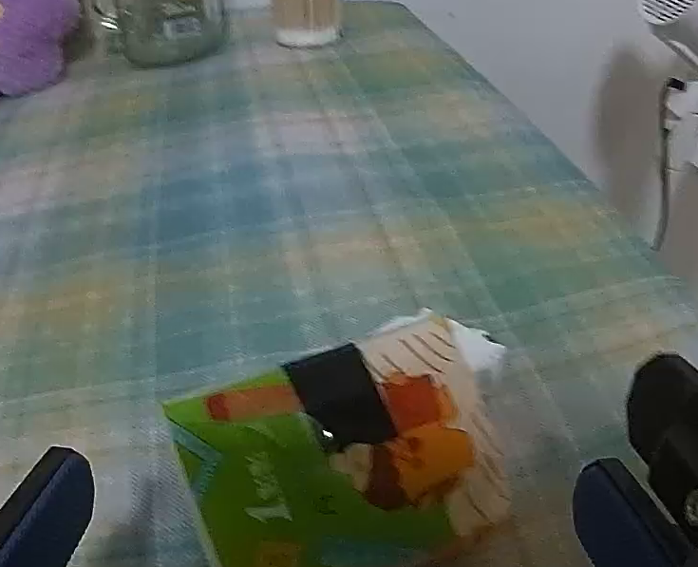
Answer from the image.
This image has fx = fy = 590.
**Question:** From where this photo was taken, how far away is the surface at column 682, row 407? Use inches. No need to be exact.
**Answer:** Depth: 3 inches.

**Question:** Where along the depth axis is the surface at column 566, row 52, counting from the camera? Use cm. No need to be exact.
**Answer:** 60 centimeters, roughly.

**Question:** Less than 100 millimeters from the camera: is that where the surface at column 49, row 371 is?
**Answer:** Nope

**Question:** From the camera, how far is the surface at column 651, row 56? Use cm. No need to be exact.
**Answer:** Depth: 62 centimeters.

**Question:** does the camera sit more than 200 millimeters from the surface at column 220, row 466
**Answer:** Nope

